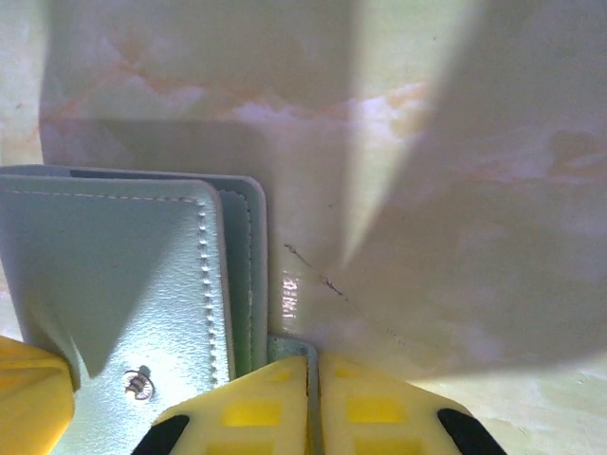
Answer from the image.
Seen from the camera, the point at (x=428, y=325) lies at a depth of 8.2 centimeters.
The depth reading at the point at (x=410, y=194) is 7.6 centimeters.
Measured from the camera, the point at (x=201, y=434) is 5.8 centimeters away.
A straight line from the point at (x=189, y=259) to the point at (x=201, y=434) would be 3.5 centimeters long.
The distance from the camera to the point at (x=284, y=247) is 8.8 centimeters.
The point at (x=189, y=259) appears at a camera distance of 7.9 centimeters.
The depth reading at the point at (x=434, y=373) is 8.5 centimeters.
